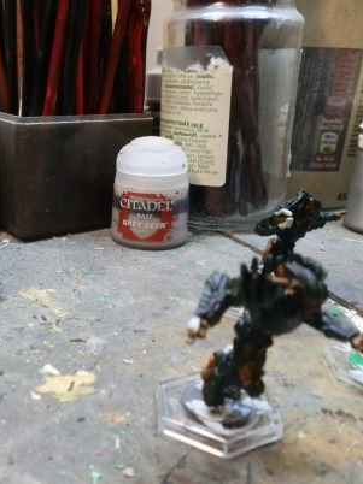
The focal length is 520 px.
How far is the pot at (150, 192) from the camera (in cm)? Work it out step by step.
Endpoints: (150, 135), (150, 250)
Physical span ≈ 4.7 cm
Span in pixels = 250 − 135 = 115 px
Distance from the camera = focal length × physical span ÷ span in pixels = 520 × 4.7 ÷ 115 = 21.3 cm
